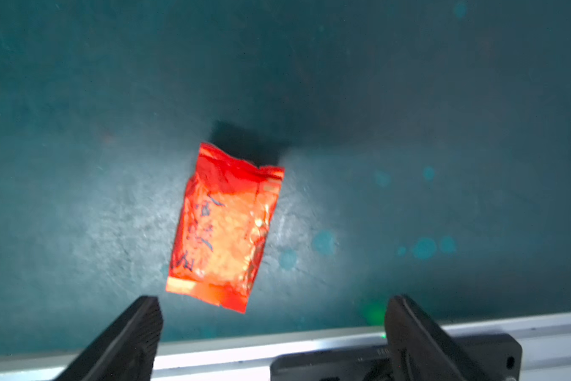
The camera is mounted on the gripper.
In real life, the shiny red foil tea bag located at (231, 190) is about 9.3 cm long.
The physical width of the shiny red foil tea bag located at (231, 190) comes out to 5.5 cm.
